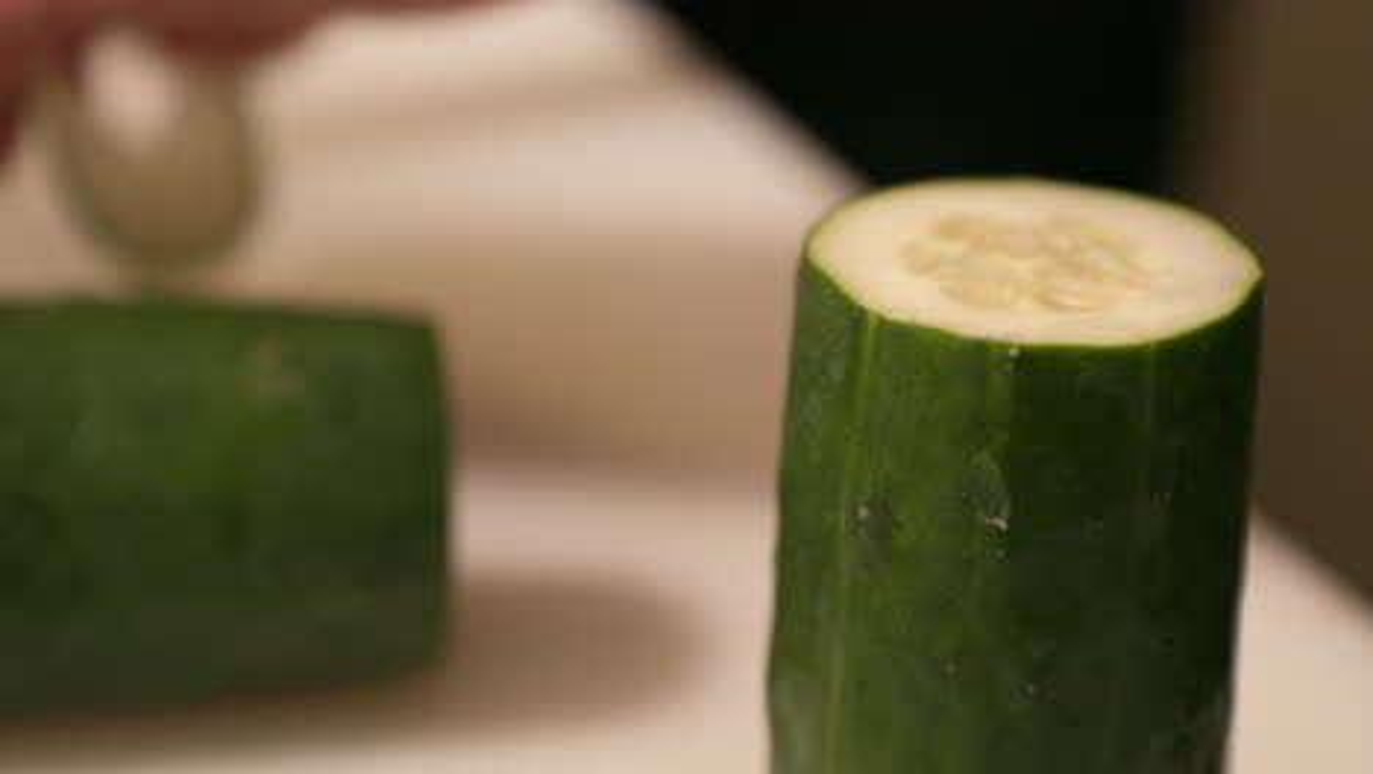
Looking at the picture, what's the actual width of the cut cucumber piece located at <156, 165>, in m? Digits only. 0.030
